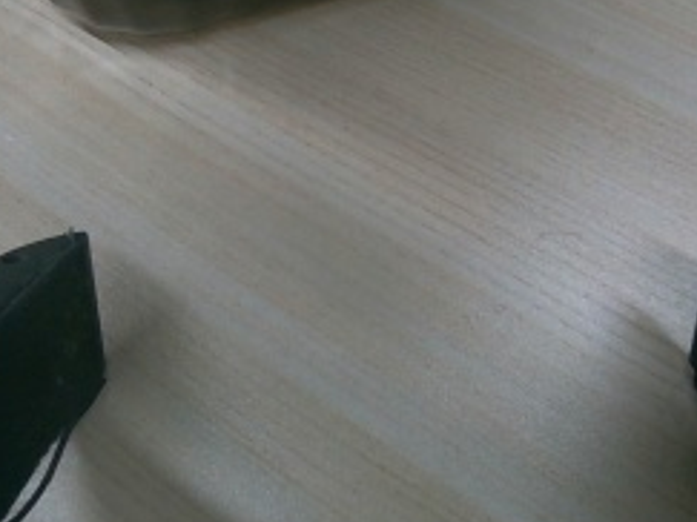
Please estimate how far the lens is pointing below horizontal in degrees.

67

